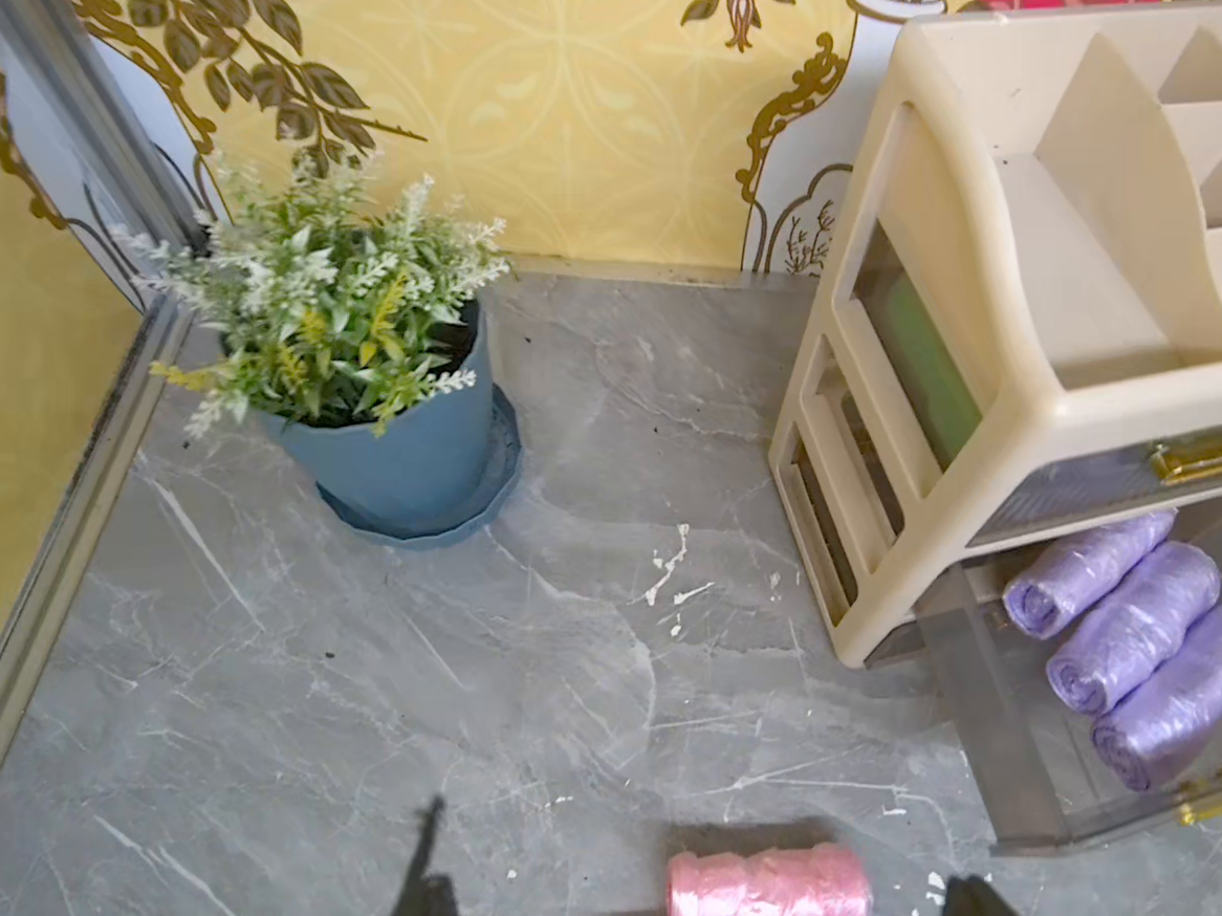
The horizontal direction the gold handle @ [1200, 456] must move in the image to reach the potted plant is left.
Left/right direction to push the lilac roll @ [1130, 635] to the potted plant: left.
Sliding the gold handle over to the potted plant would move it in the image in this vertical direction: up.
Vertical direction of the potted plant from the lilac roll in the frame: up
